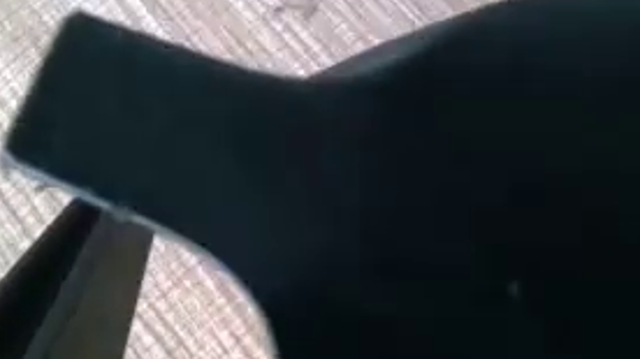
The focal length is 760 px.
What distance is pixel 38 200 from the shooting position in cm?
18.7

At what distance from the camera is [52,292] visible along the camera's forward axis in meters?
0.10

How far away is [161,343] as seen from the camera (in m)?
0.17

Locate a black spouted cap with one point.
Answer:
(629,262)

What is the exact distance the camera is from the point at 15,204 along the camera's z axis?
0.615ft

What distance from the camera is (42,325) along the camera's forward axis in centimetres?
8.9
